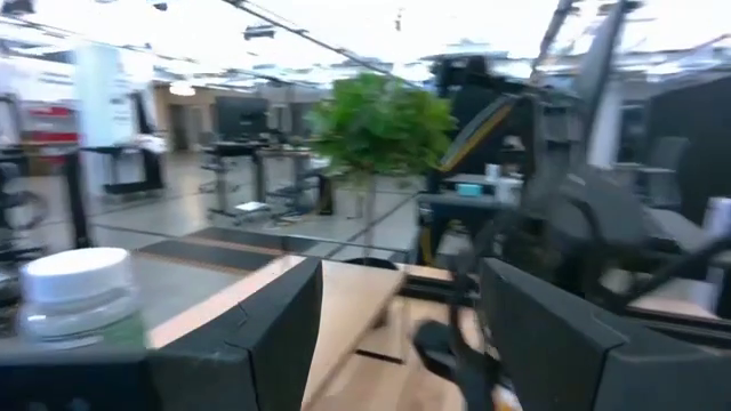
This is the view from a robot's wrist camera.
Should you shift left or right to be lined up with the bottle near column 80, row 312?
Left.
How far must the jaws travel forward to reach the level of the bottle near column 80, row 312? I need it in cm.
Approximately 8.3 centimeters.
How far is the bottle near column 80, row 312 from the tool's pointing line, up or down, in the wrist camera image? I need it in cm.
Down by 7.4 centimeters.
